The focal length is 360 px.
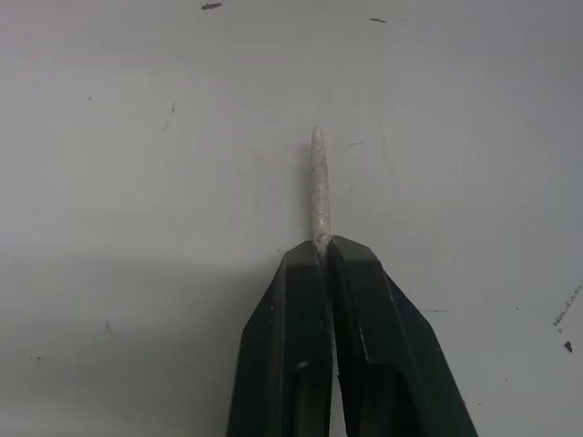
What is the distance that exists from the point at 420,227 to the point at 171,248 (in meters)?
0.074

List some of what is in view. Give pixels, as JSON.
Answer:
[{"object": "lace", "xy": [317, 183]}]

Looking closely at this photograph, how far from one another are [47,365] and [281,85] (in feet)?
0.361

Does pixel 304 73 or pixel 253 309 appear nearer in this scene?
pixel 253 309

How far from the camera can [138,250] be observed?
4.09 inches

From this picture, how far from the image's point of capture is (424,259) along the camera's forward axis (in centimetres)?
10.6

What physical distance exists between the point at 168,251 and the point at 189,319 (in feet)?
0.067

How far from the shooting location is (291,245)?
0.105m

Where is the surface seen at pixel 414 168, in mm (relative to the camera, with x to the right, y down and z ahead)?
(40, -16, 117)

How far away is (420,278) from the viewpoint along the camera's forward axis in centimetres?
10.4

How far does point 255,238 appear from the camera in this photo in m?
0.106

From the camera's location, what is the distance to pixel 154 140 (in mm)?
118

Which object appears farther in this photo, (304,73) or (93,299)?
(304,73)

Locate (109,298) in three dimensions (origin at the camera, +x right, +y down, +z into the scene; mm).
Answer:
(-50, 22, 99)

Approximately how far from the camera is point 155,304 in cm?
9.8

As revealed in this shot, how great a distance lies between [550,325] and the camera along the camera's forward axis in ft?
0.334
